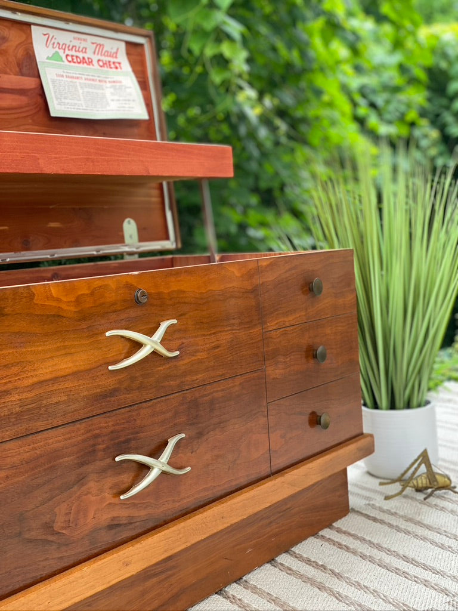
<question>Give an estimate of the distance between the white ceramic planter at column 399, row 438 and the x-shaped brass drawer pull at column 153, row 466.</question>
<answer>About 0.70m.</answer>
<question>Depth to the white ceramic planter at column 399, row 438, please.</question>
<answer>About 1.99m.</answer>
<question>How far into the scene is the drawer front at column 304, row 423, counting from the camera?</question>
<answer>About 1.73m.</answer>
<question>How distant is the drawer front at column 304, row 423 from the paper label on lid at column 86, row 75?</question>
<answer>About 0.80m.</answer>
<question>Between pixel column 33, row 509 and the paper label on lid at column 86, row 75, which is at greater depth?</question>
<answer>The paper label on lid at column 86, row 75.</answer>
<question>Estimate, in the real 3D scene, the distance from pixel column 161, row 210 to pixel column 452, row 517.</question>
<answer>About 0.87m.</answer>
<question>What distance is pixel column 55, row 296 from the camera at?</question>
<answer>About 1.39m.</answer>
